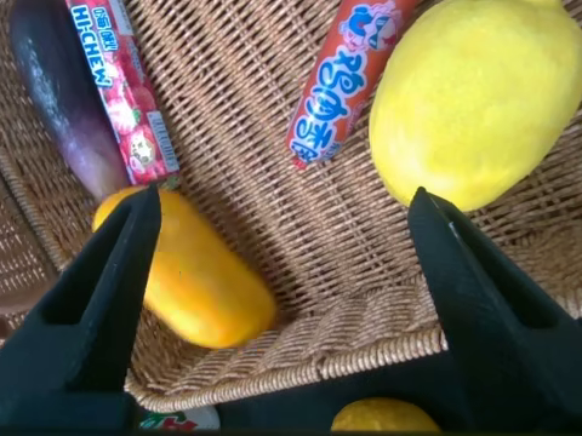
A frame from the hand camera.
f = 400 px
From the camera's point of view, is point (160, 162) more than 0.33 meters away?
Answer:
nope
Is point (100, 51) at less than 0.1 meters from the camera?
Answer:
nope
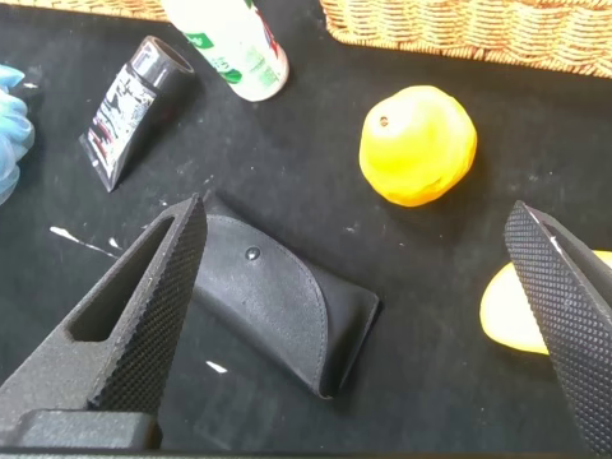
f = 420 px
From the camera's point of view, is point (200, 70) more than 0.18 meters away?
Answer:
yep
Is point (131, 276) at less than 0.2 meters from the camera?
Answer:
yep
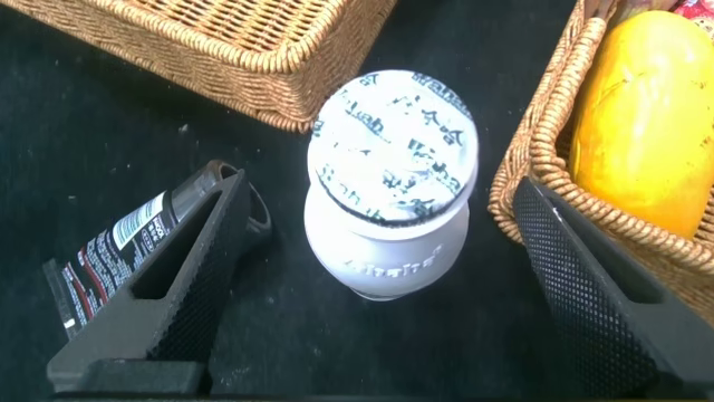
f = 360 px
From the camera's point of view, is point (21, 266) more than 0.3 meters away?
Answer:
nope
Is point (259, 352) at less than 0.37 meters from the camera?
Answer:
yep
